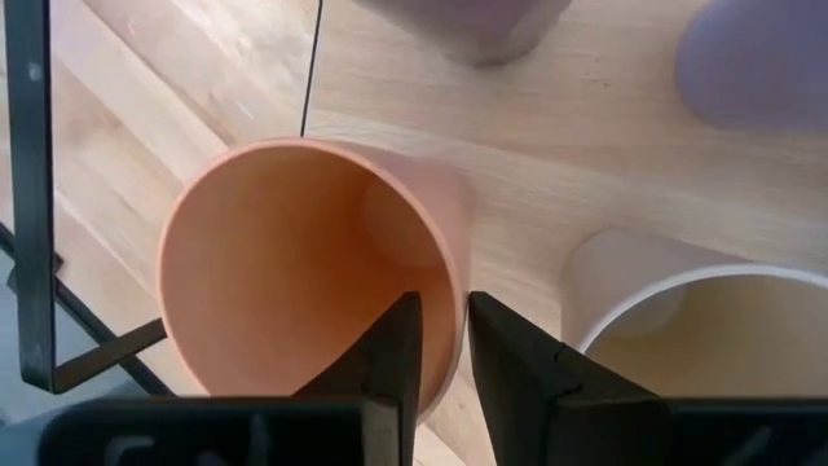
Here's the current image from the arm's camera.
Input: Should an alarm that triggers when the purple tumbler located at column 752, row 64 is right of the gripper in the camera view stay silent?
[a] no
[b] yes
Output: [a]
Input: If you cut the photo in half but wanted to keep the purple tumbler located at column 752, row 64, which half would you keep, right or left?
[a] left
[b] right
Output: [b]
